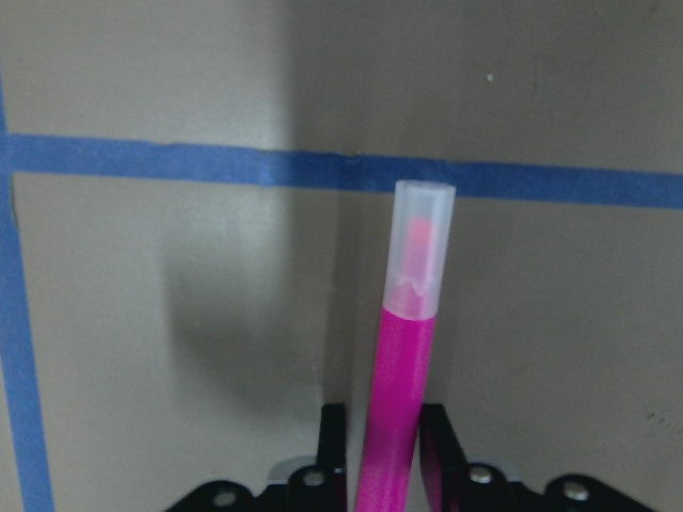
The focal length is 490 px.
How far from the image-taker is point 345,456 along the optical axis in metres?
0.125

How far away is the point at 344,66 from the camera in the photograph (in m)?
0.126

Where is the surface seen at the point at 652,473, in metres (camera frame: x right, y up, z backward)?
(0.105, -0.073, -0.168)

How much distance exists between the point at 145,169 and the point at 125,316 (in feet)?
0.142

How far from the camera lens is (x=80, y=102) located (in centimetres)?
12.5

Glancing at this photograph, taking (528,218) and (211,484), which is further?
(528,218)

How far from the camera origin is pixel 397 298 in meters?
0.136

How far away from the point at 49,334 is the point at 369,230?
0.097 meters

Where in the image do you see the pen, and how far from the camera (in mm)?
(403, 373), 139 mm

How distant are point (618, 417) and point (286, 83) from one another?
146mm

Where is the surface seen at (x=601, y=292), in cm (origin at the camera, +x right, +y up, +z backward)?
(7.7, -1.0, -14.8)

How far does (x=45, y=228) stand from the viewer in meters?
0.134

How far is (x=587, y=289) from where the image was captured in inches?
5.79

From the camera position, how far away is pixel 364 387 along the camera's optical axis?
0.153 meters

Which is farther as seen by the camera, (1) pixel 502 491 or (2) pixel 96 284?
(2) pixel 96 284

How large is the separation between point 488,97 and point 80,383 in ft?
0.468

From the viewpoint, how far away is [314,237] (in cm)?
13.9

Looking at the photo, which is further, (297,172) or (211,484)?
(297,172)
